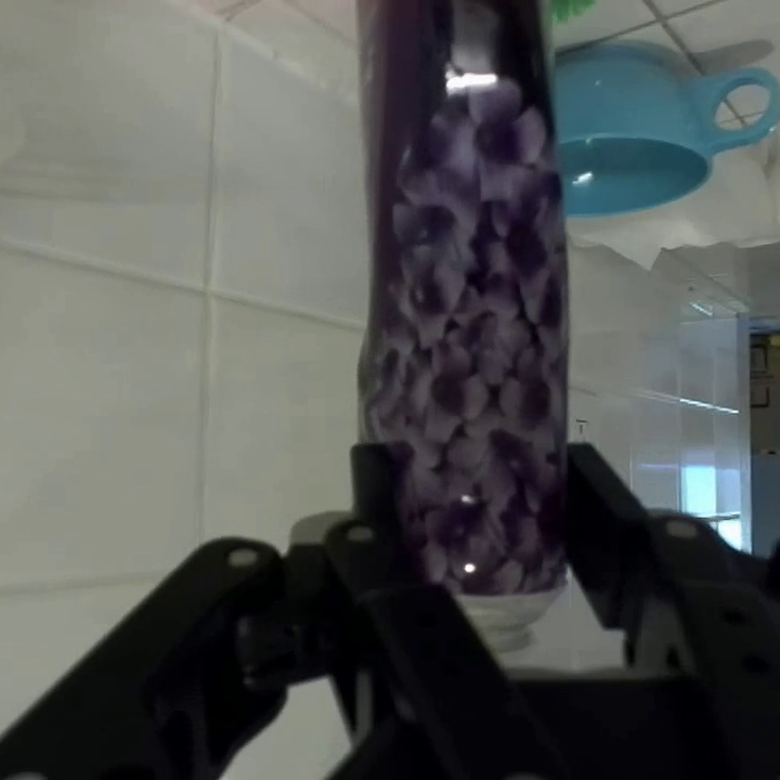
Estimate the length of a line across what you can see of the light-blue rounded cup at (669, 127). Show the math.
Actual span: about 6.8 cm
Opposite edges: (665, 51), (674, 199)
Span in pixels = sqrt((674 - 665)^2 + (199 - 51)^2) = 148 px
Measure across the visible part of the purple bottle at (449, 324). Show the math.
Actual span: about 3.9 cm
Opposite edges: (368, 325), (566, 324)
Span in pixels = sqrt((566 - 368)^2 + (325 - 324)^2) = 198 px
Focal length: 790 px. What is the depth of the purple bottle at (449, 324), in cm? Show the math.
Distance = focal length * actual span / span in pixels = 790 * 3.9 / 198 = 15.6 cm
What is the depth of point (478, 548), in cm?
15.2
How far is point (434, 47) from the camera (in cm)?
14.8
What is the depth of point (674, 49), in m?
0.325
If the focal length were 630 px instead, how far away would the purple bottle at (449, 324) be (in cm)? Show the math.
Distance = focal length * actual span / span in pixels = 630 * 3.9 / 198 = 12.4 cm
